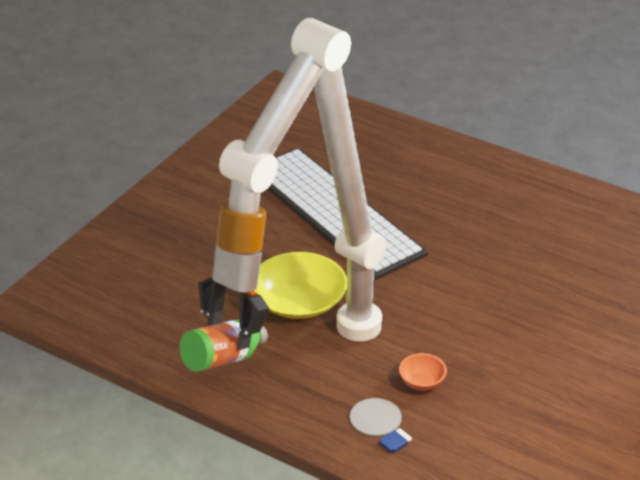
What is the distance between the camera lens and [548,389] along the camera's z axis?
2714 mm

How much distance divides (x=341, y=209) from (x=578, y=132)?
224.8cm

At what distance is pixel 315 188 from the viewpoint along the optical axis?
315.2cm

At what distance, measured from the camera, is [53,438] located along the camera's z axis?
3713mm

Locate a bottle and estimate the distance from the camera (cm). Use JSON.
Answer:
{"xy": [216, 345], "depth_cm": 244.5}

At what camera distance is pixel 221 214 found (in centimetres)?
242.4

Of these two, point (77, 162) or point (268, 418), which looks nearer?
point (268, 418)

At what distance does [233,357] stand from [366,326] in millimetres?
386

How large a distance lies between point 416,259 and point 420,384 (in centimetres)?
37.7

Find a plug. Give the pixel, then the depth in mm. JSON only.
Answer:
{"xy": [395, 440], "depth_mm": 2603}

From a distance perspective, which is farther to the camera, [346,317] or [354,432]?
[346,317]

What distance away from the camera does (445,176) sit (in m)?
3.21

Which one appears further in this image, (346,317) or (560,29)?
(560,29)

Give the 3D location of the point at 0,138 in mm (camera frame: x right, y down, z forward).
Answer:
(-975, -310, 4707)

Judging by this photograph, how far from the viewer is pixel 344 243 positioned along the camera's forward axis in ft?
8.87

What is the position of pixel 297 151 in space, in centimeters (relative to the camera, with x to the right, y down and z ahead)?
(-4.7, -18.7, 325.5)

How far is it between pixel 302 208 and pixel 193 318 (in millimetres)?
374

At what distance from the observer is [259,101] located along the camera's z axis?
343.6 centimetres

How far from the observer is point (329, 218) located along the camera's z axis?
307.4 centimetres
